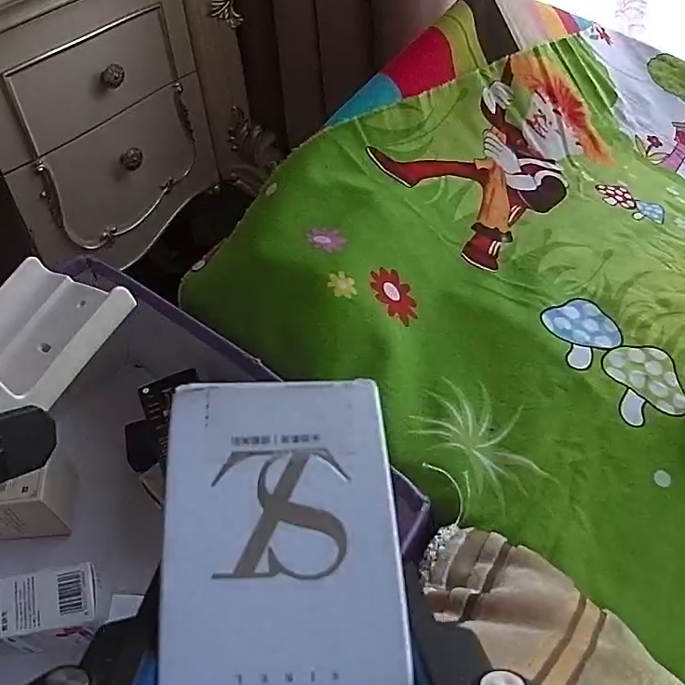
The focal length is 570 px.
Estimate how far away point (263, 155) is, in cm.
73.3
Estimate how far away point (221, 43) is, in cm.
59.7
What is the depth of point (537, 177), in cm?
39.3
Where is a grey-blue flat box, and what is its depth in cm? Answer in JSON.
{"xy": [284, 591], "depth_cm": 9.1}
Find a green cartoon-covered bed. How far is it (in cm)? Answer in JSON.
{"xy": [513, 367], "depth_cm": 28.7}
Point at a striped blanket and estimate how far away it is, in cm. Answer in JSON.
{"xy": [562, 637], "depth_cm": 15.9}
